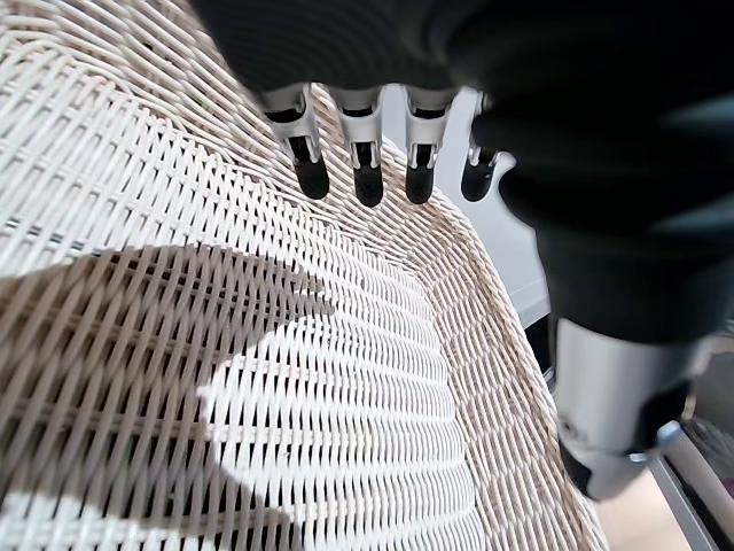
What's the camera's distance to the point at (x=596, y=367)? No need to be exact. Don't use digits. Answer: Seven centimetres
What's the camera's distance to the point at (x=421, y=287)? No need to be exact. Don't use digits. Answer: Thirty-one centimetres
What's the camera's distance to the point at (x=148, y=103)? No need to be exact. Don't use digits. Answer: Seventeen centimetres
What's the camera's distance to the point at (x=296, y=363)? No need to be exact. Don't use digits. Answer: Seventeen centimetres
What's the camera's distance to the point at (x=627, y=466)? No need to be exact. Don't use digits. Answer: Eight centimetres
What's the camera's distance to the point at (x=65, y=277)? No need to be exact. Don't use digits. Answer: Twelve centimetres
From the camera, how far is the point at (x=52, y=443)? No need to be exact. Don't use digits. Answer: Ten centimetres
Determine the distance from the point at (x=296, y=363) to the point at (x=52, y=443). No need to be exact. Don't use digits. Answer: Nine centimetres
